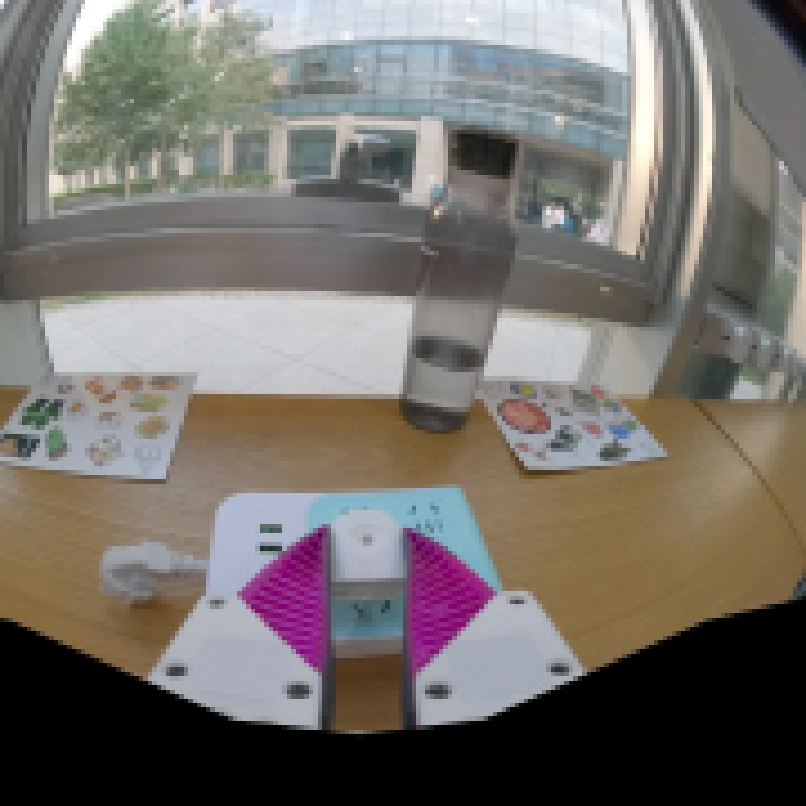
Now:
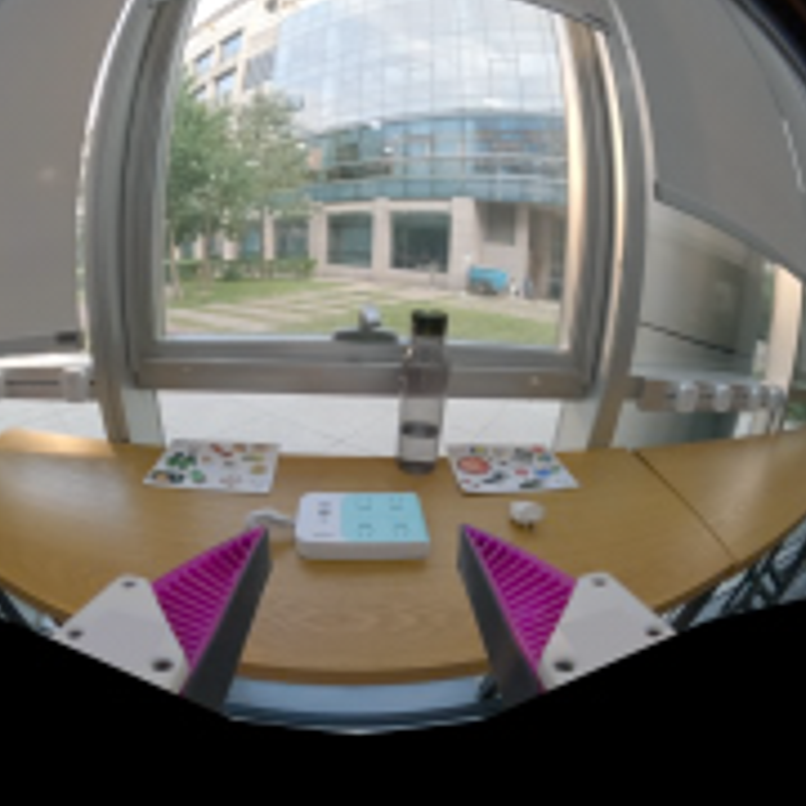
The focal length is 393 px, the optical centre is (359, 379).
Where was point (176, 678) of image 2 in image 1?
on the gripper
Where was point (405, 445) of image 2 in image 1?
[418, 378]
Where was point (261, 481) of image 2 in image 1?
[154, 451]
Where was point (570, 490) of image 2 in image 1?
[660, 461]
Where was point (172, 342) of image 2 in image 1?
[45, 222]
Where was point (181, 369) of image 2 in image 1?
[50, 260]
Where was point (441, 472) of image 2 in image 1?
[478, 428]
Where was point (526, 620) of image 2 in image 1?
on the gripper
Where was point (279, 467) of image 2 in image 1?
[188, 420]
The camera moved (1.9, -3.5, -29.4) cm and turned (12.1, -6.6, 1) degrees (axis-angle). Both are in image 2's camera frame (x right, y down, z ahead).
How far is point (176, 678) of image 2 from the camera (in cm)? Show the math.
In image 1: it moves with the camera, so can't triangulate
Depth by eye ≈ 5.7 cm
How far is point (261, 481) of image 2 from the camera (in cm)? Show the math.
In image 1: (154, 451)
Lens distortion: too large to triangulate
Depth by eye ≈ 57.5 cm
